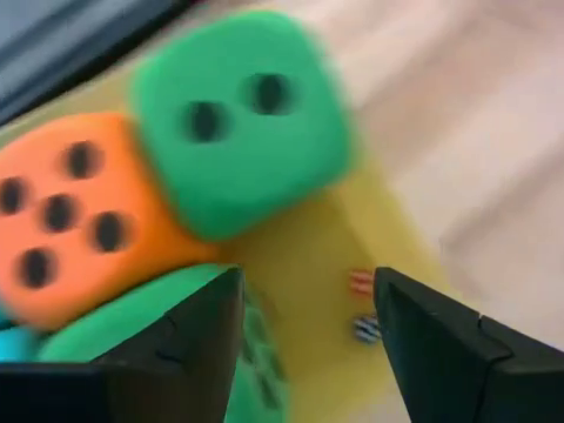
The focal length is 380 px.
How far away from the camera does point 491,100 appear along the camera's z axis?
0.23 m

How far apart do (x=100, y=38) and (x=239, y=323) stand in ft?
0.81

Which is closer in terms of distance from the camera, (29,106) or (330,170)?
(330,170)

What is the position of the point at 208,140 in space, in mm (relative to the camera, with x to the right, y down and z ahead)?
(-28, -27, 144)

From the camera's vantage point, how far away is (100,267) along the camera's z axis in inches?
5.71

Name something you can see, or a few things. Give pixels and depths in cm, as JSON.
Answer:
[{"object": "dice", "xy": [240, 118], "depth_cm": 14.5}]

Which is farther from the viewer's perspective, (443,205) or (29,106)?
(29,106)

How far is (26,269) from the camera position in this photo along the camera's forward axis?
0.15 m

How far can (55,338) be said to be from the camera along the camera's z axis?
0.454 ft

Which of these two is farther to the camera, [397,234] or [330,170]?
[397,234]

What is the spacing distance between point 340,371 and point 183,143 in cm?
14.6

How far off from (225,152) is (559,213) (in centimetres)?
19.4

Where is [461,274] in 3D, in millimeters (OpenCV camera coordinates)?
(100, 35, 212)

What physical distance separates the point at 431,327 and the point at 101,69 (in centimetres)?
27.5

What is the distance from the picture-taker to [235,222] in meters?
0.15

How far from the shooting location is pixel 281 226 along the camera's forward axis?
0.23 meters

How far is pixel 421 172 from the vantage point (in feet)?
0.75

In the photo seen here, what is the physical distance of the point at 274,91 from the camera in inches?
5.78
